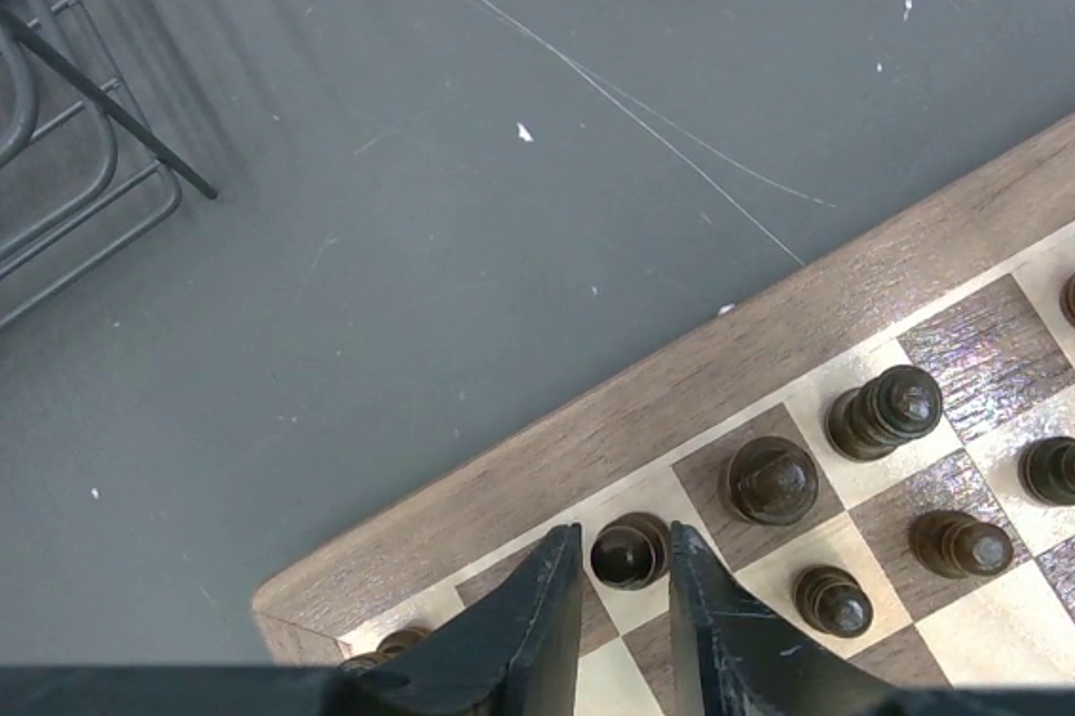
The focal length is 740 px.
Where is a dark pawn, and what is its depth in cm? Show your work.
Position in the image: (893, 411)
Edges: (868, 384), (900, 445)
Apparent span = sqrt((900 - 868)**2 + (445 - 384)**2) = 69 px
Actual span ~ 1.2 cm
Depth = focal length * actual span / apparent span = 740 * 1.2 / 69 = 12.9 cm
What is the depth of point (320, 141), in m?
0.224
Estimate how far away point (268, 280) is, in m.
0.223
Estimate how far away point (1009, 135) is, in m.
0.200
